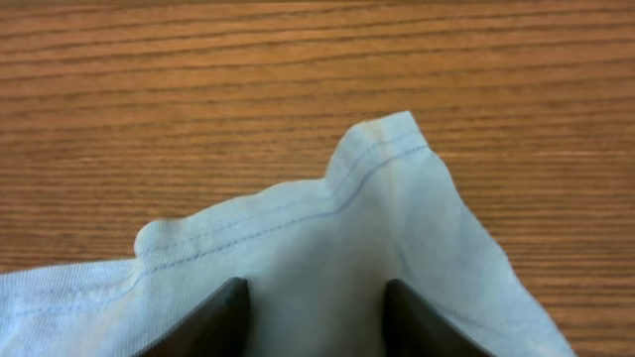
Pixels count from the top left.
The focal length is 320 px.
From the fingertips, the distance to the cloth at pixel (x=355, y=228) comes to 1 inch.
